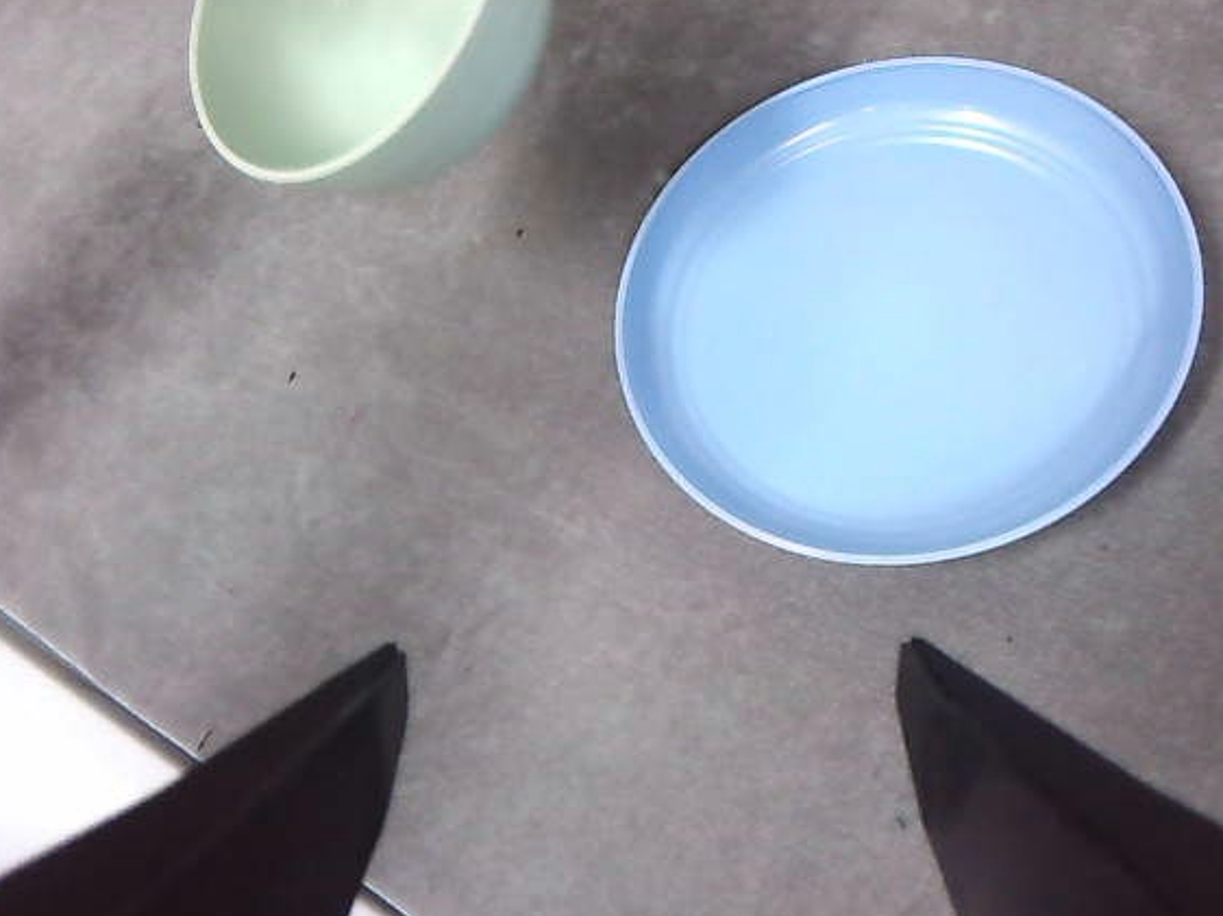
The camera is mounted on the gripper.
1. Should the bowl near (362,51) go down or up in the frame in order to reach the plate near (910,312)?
Down
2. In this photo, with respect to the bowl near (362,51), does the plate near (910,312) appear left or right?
Right
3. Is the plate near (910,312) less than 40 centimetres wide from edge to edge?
Yes
